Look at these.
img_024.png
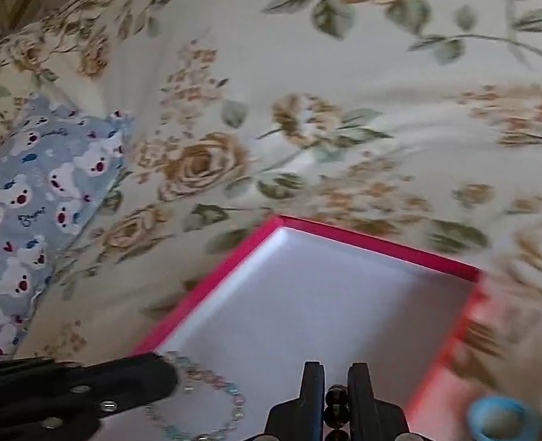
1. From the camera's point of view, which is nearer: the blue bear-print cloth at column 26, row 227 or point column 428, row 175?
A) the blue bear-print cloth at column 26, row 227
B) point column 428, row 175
B
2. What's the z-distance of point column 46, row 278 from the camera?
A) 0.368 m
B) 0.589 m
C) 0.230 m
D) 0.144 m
B
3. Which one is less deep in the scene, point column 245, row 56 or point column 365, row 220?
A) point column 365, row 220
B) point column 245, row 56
A
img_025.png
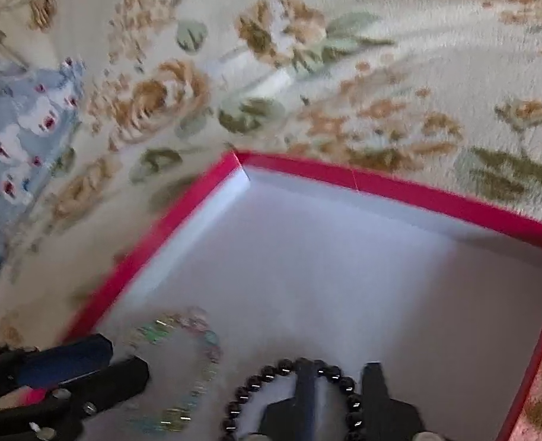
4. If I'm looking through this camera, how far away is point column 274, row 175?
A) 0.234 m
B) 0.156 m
A
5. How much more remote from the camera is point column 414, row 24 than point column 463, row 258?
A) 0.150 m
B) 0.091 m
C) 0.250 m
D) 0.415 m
A
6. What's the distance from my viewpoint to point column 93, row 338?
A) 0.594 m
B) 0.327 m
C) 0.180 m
C
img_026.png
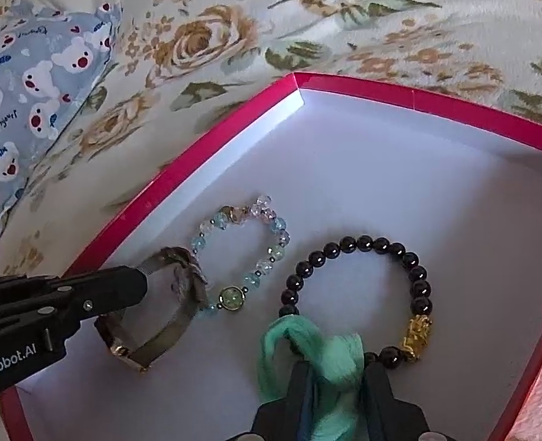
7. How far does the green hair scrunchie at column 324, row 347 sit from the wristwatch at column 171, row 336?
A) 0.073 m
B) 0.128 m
A
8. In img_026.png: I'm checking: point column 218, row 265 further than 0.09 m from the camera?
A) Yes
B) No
A
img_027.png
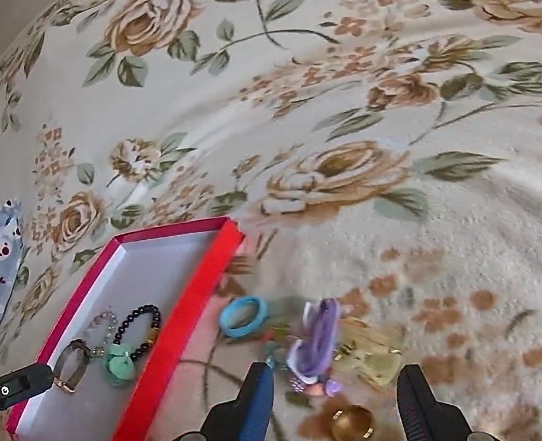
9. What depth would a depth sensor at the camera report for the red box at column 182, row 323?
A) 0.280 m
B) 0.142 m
A
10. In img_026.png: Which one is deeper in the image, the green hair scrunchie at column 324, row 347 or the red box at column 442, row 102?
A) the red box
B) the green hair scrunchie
A
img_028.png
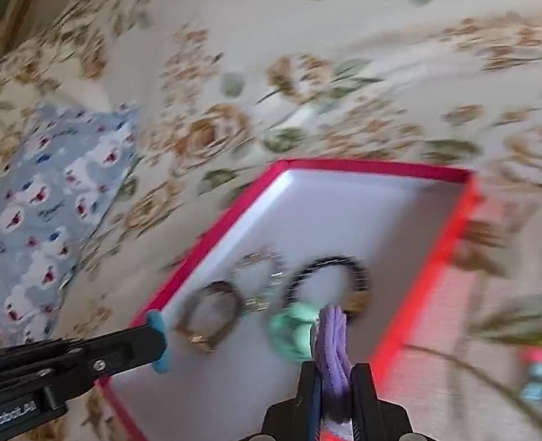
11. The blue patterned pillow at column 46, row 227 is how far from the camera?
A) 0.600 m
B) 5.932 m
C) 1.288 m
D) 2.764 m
A
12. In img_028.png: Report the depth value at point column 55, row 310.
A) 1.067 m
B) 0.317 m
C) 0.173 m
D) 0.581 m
D
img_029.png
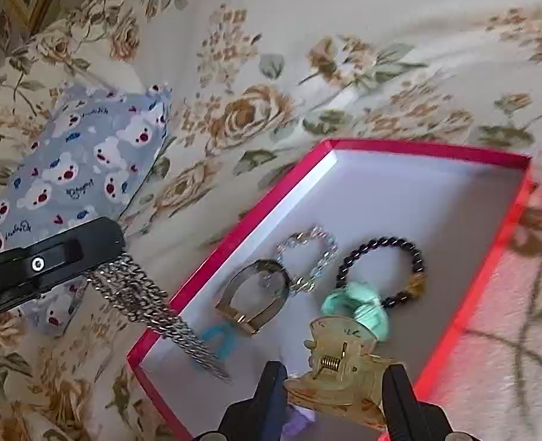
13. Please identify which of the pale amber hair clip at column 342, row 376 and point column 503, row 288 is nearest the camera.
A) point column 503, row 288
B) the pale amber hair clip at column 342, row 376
B
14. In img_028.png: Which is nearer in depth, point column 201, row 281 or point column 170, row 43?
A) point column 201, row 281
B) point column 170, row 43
A
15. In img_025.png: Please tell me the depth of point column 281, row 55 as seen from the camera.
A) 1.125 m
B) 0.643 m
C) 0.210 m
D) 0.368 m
D
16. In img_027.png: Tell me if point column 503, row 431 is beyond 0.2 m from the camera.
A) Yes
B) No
B
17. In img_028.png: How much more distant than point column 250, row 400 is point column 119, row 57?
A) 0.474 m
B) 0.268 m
A
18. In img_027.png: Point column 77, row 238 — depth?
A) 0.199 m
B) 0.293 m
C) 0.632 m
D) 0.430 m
C
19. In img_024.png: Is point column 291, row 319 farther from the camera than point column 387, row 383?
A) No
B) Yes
B
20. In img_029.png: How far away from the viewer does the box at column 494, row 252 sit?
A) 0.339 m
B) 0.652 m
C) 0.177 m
C
